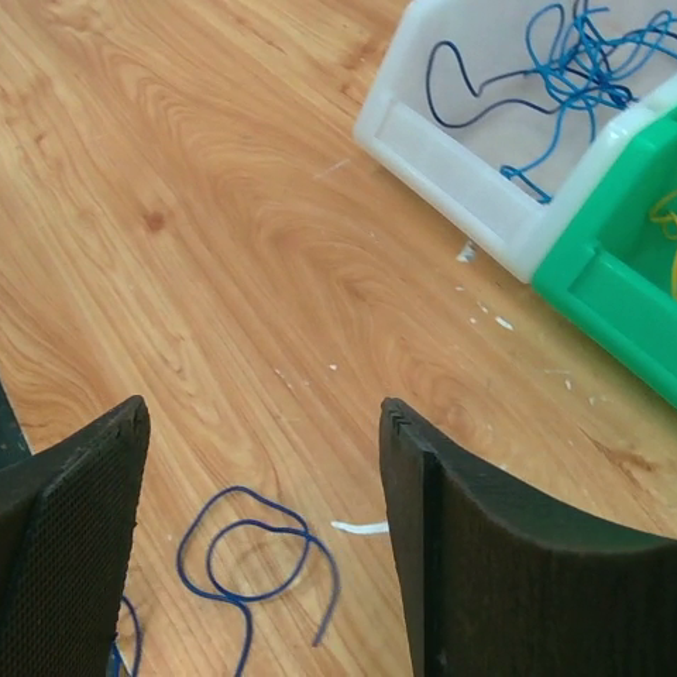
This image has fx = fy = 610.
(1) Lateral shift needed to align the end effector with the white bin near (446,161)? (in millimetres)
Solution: Right by 76 mm
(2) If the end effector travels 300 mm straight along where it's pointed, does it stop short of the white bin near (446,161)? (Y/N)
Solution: N
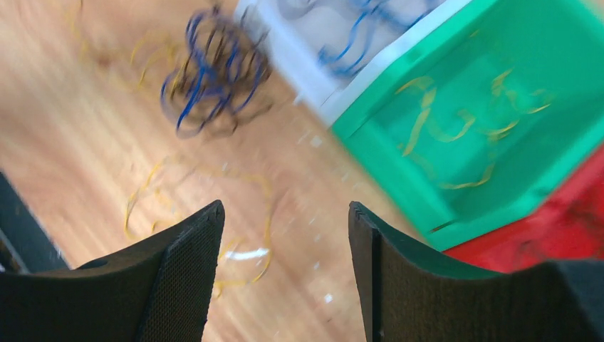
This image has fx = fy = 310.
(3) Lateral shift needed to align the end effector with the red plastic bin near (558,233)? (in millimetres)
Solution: Right by 214 mm
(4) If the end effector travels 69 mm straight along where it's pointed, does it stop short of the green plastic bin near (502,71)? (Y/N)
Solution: Y
